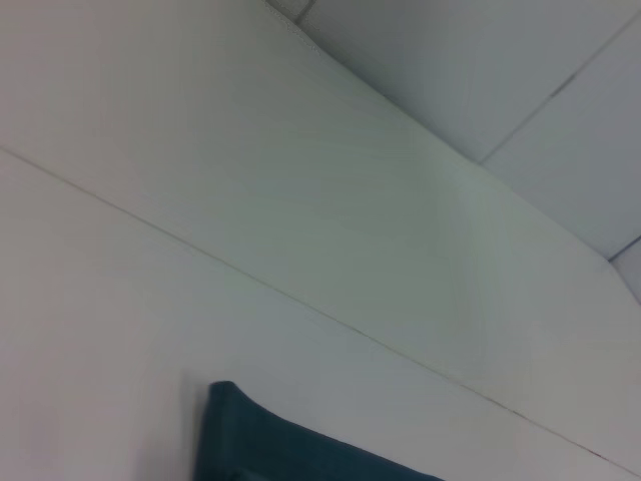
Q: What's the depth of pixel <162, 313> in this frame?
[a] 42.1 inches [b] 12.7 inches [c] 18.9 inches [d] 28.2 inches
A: [b]
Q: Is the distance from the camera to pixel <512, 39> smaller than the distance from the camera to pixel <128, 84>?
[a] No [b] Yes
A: [a]
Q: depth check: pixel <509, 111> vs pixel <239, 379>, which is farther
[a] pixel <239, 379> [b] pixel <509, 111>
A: [b]
